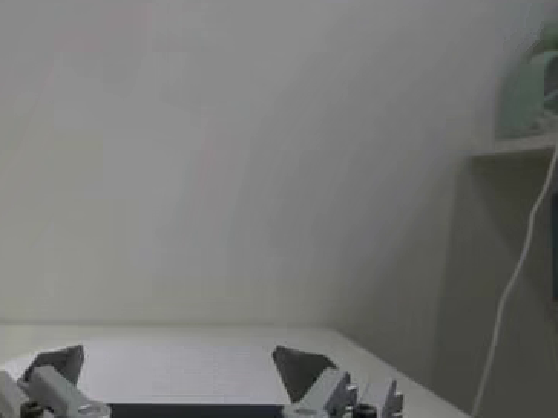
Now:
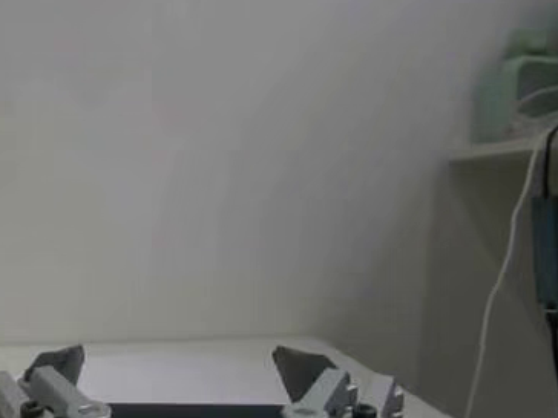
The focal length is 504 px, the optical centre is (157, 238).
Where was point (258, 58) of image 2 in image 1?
[280, 48]
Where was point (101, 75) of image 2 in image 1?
[124, 61]
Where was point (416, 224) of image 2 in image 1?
[433, 218]
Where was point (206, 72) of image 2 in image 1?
[227, 60]
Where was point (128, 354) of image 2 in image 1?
[141, 336]
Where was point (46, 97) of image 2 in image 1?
[69, 81]
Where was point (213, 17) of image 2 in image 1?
[237, 5]
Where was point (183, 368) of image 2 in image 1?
[194, 351]
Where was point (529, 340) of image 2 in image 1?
[544, 339]
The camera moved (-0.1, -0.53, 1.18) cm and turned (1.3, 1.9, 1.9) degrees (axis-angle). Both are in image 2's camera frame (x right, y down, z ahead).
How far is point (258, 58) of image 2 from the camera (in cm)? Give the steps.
In image 1: (280, 48)
Lens distortion: small
With the camera's turn undone = (280, 48) rotated by (-1.3, -1.9, -1.9) degrees = (255, 59)
Disparity in x = 255 - 258 = -3 px, too small to triangulate
Depth ≈ 73.0 cm
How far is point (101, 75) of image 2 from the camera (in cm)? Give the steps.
In image 1: (124, 61)
Lens distortion: small
With the camera's turn undone = (124, 61) rotated by (-1.3, -1.9, -1.9) degrees = (102, 75)
Disparity in x = 102 - 101 = 1 px, too small to triangulate
Depth ≈ 70.4 cm
